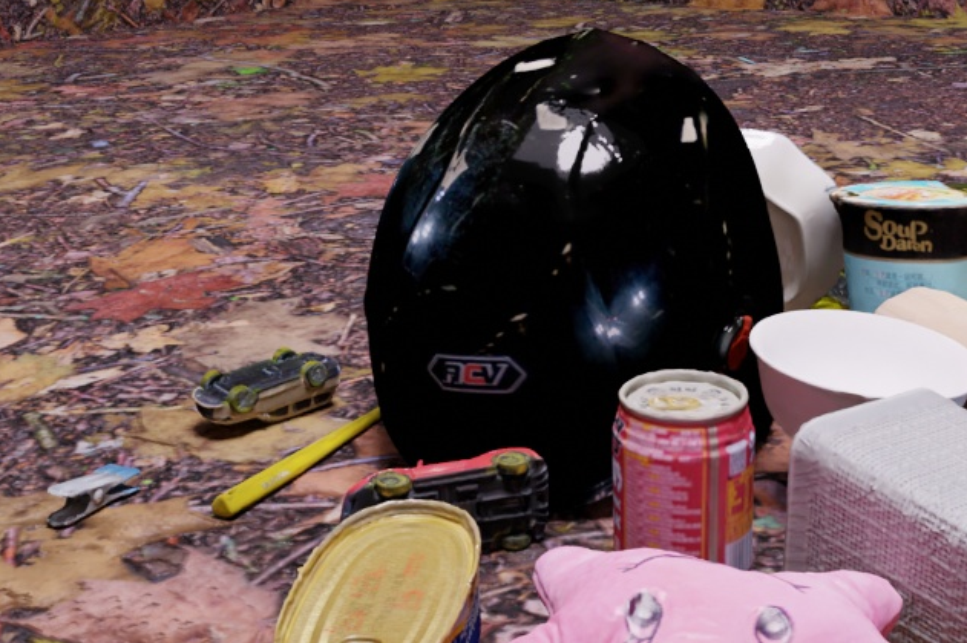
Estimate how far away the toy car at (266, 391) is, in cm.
86.7
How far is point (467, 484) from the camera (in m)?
0.678
